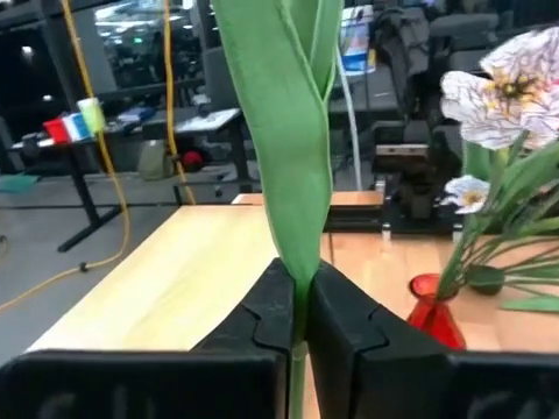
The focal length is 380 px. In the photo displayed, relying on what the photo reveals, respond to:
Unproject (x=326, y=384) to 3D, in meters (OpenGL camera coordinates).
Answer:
(0.010, -0.037, -0.080)

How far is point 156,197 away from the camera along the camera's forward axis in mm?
3309

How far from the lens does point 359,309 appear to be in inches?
2.91

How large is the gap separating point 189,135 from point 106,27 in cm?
230.3

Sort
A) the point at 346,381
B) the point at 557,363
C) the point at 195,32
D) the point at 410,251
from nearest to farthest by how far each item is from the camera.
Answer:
the point at 557,363 → the point at 346,381 → the point at 410,251 → the point at 195,32

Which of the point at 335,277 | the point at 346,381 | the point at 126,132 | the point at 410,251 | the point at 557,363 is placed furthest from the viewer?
the point at 126,132

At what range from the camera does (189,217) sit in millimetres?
474

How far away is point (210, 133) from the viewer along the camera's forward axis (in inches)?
74.74

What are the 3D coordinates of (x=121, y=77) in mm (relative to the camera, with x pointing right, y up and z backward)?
(-1556, 1300, -3614)

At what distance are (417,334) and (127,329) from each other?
0.926 ft

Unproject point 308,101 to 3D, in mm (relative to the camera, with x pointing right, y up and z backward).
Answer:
(6, 25, -89)

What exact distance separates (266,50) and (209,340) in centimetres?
6.4

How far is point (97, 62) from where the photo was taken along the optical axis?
357.1cm

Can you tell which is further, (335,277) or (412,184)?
(412,184)

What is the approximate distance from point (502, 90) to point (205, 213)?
1.148ft

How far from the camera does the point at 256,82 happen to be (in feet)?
0.285

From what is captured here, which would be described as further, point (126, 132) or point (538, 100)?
point (126, 132)

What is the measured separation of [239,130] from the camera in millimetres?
2162

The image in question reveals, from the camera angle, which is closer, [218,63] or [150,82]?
[218,63]

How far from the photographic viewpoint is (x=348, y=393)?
6.6 cm

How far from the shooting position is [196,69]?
3.419m

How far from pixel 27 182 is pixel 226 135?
3.279 metres

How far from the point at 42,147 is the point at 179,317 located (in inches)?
94.00
